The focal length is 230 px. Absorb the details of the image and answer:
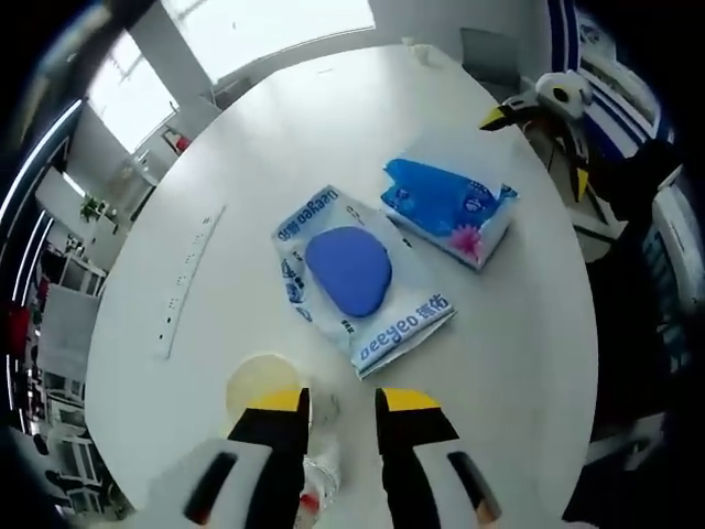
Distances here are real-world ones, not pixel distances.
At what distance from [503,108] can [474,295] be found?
10.66 inches

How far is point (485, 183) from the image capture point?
166 mm

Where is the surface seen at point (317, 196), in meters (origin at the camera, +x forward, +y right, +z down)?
(0.274, -0.037, -0.102)

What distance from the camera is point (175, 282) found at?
334 mm

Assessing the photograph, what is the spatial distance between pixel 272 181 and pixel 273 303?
0.761 ft

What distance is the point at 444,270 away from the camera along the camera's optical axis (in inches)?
8.82

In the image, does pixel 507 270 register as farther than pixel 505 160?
No

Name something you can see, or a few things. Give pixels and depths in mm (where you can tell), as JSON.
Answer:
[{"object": "round white table", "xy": [518, 331], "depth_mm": 177}, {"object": "built-in socket strip", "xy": [187, 281], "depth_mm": 323}, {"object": "pale cup", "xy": [256, 380], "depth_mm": 141}, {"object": "clear bottle", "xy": [320, 476]}, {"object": "blue tissue pack", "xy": [449, 207], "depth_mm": 194}]

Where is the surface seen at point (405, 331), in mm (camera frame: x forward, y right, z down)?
(181, 47, 41)

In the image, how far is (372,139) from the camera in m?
0.353

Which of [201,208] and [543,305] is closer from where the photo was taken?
[543,305]

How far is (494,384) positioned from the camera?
0.165 metres

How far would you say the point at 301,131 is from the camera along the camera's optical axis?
17.14 inches

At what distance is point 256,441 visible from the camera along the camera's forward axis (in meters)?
0.063

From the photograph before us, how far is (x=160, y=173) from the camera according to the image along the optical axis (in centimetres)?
226.4

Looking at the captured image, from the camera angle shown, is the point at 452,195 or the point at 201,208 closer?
the point at 452,195

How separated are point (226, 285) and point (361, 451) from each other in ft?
0.863

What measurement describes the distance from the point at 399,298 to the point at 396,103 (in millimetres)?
464
